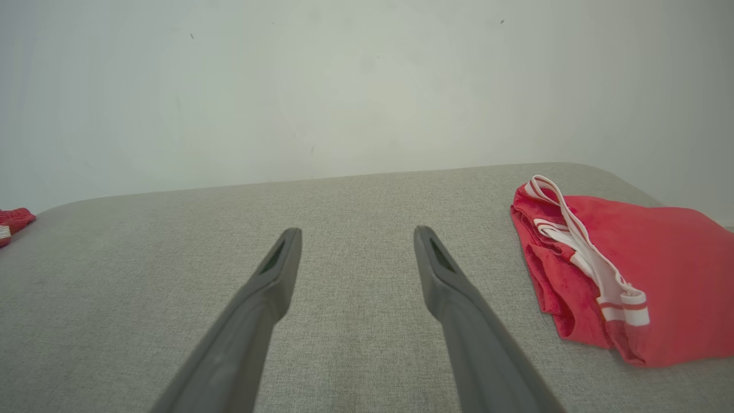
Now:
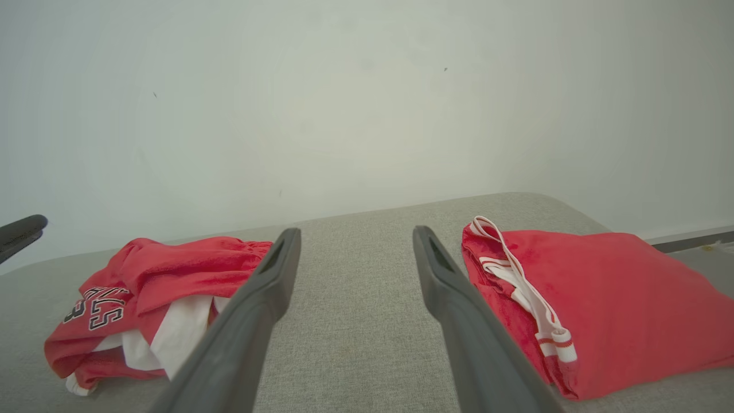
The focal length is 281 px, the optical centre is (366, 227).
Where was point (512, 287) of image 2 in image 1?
[572, 250]
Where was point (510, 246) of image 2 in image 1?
[571, 209]
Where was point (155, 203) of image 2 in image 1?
[187, 151]
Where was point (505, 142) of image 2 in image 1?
[557, 109]
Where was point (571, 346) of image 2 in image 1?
[644, 309]
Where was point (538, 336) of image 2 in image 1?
[600, 300]
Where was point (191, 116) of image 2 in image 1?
[228, 60]
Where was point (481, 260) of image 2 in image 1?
[536, 222]
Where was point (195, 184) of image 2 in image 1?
[227, 134]
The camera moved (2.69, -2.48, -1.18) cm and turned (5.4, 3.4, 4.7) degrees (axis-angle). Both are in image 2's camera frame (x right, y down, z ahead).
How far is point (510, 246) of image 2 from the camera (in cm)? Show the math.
In image 1: (571, 209)
Lens distortion: small
Without the rotation = (571, 209) rotated by (-5.4, -3.4, -4.7) degrees = (545, 220)
Parallax in x = 545 - 510 = 35 px
Pixels from centre = 545 - 366 = 179 px
Depth = (focal length * move right - pixels from centre * move ahead) / parallax = (281 * 2.69 - 179 * (-1.18)) / 35 = (755.89 - (-211.22)) / 35 = 967.11 / 35 = 27.6 cm
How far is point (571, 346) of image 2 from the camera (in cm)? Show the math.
In image 1: (644, 309)
Lens distortion: too large to triangulate
Depth: about 17.1 cm
